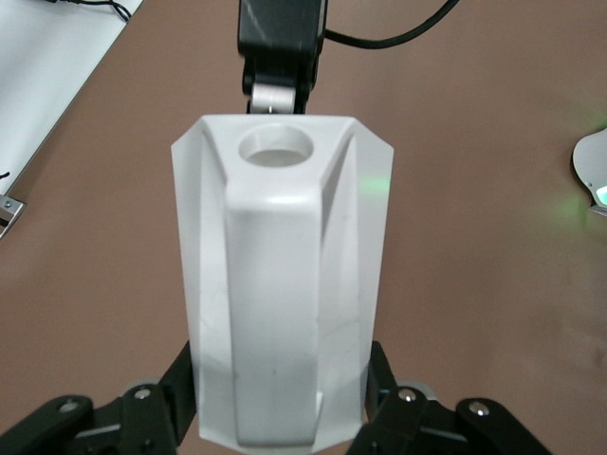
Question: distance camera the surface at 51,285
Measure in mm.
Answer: 566 mm

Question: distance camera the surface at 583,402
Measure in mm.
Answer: 605 mm

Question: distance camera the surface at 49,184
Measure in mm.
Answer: 611 mm

